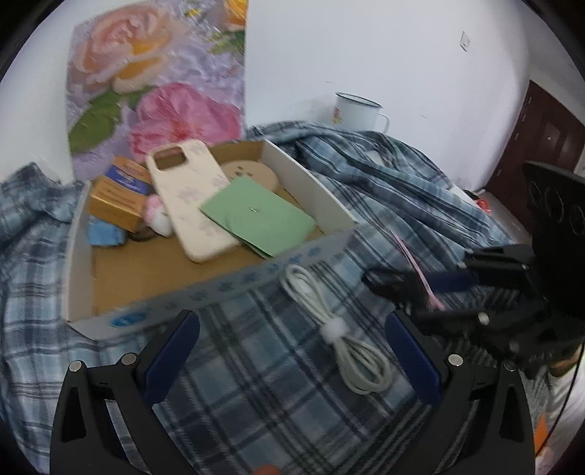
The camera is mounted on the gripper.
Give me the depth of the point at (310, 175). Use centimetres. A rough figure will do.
That's 22 cm.
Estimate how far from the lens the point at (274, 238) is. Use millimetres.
Approximately 191 mm.
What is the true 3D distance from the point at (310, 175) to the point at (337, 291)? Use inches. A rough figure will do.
Around 5 in.
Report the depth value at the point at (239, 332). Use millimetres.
Depth: 148 mm.
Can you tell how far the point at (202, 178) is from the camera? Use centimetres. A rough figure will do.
Looks like 20 cm.
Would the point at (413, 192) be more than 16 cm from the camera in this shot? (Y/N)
Y
